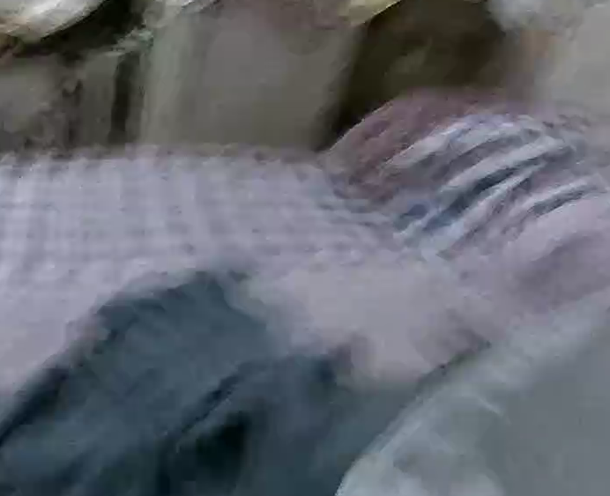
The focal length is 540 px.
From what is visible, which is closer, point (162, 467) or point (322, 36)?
point (162, 467)

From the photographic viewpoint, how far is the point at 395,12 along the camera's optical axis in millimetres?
1215

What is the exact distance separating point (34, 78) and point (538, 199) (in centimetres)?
130.2

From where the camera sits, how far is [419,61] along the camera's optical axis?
127.9 centimetres

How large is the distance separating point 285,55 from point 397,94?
29.3 cm

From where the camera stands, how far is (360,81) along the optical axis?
134.0 centimetres

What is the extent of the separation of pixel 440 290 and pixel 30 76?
1.27m

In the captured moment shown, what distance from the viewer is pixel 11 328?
1.295 feet

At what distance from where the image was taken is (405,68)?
127.2cm

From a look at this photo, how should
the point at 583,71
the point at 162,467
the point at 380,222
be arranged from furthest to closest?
the point at 583,71, the point at 380,222, the point at 162,467

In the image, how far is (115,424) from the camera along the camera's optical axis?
0.839 feet

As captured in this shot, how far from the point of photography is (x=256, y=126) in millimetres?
1287

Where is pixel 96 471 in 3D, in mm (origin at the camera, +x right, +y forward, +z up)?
(-106, 239, -104)

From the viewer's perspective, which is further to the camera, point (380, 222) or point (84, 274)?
point (380, 222)

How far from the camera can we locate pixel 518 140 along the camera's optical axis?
2.295 ft

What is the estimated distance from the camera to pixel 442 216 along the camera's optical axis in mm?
714

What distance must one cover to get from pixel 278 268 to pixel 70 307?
21.4 cm

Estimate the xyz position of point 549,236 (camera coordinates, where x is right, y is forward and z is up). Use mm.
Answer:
(277, 586, 26)

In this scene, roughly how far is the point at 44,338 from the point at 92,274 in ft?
0.32

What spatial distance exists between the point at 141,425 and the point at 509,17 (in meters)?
1.37

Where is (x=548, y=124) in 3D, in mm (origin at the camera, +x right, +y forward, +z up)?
(340, 727, 200)

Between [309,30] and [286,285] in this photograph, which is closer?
[286,285]

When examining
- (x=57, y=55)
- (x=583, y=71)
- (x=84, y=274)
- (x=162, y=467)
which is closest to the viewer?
(x=162, y=467)
